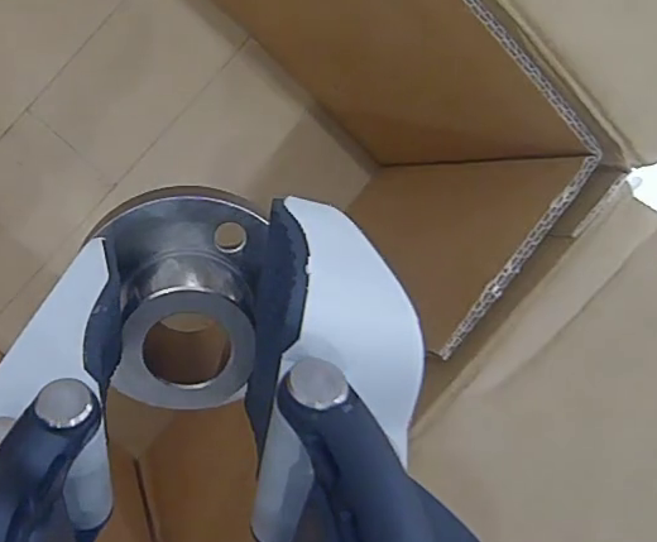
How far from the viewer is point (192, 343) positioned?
132 mm

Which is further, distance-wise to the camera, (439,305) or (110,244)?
(439,305)

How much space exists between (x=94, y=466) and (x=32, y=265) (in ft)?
0.814

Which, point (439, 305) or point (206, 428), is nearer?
point (439, 305)

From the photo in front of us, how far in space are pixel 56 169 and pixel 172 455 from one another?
0.163 m

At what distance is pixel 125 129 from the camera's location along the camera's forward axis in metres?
0.305

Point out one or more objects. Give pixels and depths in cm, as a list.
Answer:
- flanged metal bushing [174,224]: 12.2 cm

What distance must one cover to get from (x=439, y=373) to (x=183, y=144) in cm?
18.0

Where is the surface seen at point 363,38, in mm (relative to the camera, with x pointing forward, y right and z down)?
(273, 14, -103)

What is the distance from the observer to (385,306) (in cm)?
10.9

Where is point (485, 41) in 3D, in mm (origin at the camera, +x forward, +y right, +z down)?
(226, 54, -81)

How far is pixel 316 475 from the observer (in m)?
0.083

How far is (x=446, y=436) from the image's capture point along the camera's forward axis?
21.7cm

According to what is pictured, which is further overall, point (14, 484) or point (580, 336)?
point (580, 336)

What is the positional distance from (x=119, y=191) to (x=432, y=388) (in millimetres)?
188

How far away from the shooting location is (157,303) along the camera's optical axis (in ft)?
0.388

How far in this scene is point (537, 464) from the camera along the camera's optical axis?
0.209 m

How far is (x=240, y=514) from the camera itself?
0.241 metres
